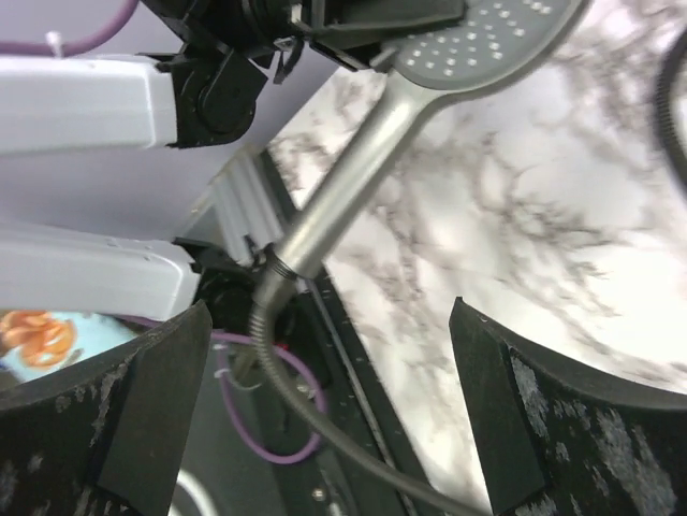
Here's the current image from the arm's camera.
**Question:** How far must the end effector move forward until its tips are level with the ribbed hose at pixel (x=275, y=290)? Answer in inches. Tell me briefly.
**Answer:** Roughly 2.8 inches ahead of the tips.

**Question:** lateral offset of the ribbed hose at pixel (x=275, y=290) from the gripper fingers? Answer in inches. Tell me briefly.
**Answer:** Estimate: 1.4 inches left.

